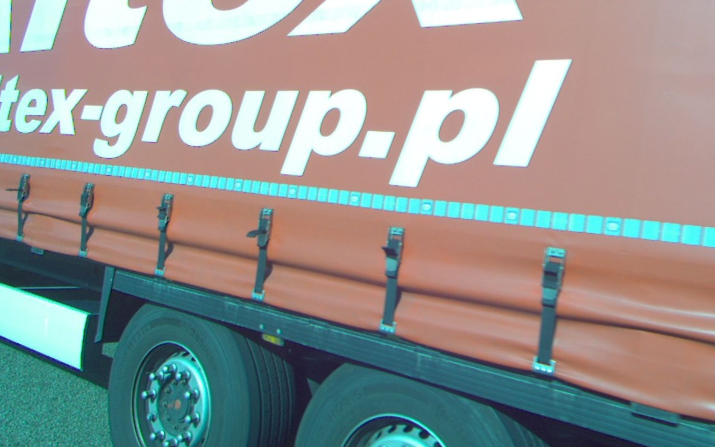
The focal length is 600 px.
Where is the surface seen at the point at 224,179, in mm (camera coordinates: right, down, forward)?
(-570, -184, 2711)

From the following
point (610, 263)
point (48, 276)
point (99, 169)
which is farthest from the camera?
point (48, 276)

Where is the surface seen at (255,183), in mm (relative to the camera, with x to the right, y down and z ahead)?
(-414, -157, 2548)

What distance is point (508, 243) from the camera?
7.39 feet

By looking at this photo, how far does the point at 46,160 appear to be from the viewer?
3698mm

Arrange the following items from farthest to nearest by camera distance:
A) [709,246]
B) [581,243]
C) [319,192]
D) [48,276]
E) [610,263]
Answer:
[48,276], [319,192], [610,263], [581,243], [709,246]

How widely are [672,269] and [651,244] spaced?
14.4 inches

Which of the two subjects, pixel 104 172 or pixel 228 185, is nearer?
pixel 228 185

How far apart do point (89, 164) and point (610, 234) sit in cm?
273

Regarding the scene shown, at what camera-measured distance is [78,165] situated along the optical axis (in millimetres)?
3386

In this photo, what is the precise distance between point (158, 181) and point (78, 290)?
1.52 meters

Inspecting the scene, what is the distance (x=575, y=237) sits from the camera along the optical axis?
5.98 ft

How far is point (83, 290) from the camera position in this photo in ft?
13.5

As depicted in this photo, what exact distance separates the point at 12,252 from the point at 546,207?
4.38 metres

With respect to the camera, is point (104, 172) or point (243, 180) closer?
point (243, 180)

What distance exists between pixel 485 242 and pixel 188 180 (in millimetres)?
1410

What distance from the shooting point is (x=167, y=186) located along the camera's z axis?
3.14 meters

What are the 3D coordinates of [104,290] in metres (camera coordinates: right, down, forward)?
(-1.68, 0.43, 4.24)

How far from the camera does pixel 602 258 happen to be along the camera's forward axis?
2108 millimetres

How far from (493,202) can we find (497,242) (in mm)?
181

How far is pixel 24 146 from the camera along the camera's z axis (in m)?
3.77

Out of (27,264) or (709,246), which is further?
(27,264)

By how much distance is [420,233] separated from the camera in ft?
8.33
